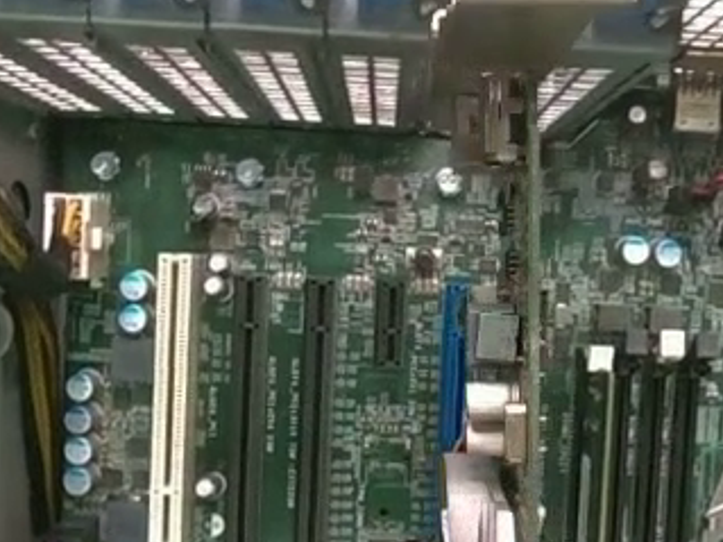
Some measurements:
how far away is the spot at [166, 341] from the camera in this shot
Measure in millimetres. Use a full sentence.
Relative to the camera, the spot at [166, 341] sits at a depth of 255 mm.
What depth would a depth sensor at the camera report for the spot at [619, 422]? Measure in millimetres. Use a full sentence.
The camera sees the spot at [619, 422] at a depth of 259 mm.
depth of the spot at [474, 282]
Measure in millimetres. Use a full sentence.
The picture puts the spot at [474, 282] at a depth of 265 mm.
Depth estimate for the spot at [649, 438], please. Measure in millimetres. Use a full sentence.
Looking through the camera, the spot at [649, 438] is about 259 mm away.
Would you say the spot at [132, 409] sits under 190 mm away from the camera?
No.
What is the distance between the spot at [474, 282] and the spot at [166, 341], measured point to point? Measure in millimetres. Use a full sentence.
The distance of the spot at [474, 282] from the spot at [166, 341] is about 91 mm.
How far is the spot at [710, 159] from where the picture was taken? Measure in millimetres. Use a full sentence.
Along the camera's viewing axis, the spot at [710, 159] is 262 mm out.
